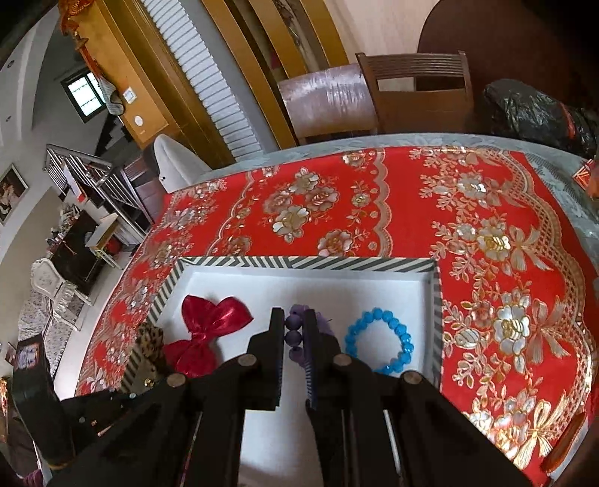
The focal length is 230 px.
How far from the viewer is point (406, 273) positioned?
0.197 m

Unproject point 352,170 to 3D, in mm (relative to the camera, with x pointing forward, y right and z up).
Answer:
(360, 107, 146)

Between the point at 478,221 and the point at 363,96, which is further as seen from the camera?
the point at 363,96

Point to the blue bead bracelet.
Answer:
[380, 344]

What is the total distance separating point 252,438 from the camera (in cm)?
16.2

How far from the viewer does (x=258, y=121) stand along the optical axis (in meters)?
1.004

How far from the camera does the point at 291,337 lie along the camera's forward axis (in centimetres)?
11.7

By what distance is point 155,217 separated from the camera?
3.583 ft

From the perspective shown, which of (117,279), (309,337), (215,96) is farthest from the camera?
(117,279)

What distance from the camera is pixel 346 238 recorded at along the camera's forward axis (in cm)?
27.4

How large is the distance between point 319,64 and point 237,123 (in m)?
0.480

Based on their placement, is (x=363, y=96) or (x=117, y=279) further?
(x=117, y=279)

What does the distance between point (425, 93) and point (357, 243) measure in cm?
67.1

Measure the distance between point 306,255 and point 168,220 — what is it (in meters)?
0.422

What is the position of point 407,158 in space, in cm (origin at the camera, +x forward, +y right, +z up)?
(32.7, 20.2, 16.7)

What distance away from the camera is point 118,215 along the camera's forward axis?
6.579 ft

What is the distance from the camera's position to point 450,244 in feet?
0.688

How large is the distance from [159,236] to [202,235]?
172 millimetres
